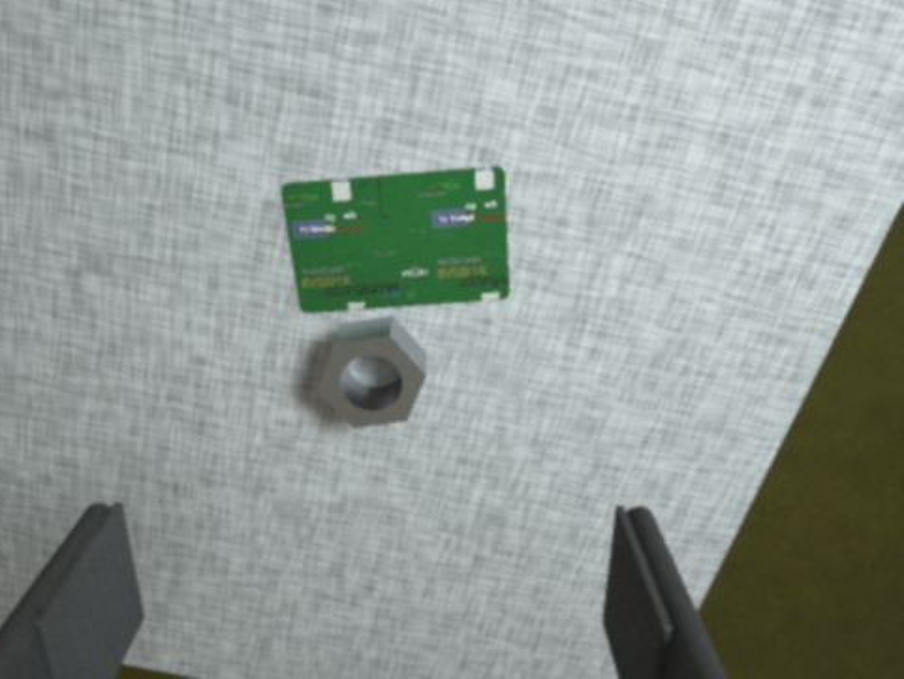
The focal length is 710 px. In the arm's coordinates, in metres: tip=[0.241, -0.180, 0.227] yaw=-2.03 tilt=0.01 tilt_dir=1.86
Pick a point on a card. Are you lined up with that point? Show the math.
Card: at (399, 239)
Where the gripper would land: (413, 239)
Gap right in the image ~ -0.006 m
Gap up in the image ~ 0.000 m
Image right, in the arm's axes = (cos(yaw), sin(yaw)) = (cos(-2.03), sin(-2.03)) = (-0.443, -0.896)
Image up, in the arm's axes = (-sin(yaw), cos(yaw)) = (0.896, -0.443)
Move = gap right * image right + gap up * image up = -0.006 * (-0.443, -0.896) + 0.000 * (0.896, -0.443) = (0.003, 0.005) m
New position = tip + move = (0.241, -0.180) + (0.003, 0.005) = (0.244, -0.175) m
Distance to move = sqrt(0.003**2 + 0.005**2) = 0.006 m
Lined up (within 0.02 m)? 0.006 < 0.02, so yes
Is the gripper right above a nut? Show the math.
Nut: at (371, 397)
Where the gripper would land: (413, 239)
Gap right in the image ~ -0.018 m
Gap up in the image ~ -0.065 m
Image right, in the arm's axes = (cos(yaw), sin(yaw)) = (cos(-2.03), sin(-2.03)) = (-0.443, -0.896)
Image up, in the arm's axes = (-sin(yaw), cos(yaw)) = (0.896, -0.443)
Move = gap right * image right + gap up * image up = -0.018 * (-0.443, -0.896) + (-0.065) * (0.896, -0.443) = (-0.050, 0.045) m
New position = tip + move = (0.241, -0.180) + (-0.050, 0.045) = (0.191, -0.135) m
Distance to move = sqrt((-0.050)**2 + 0.045**2) = 0.067 m
Lined up (within 0.02 m)? 0.067 >= 0.02, so no
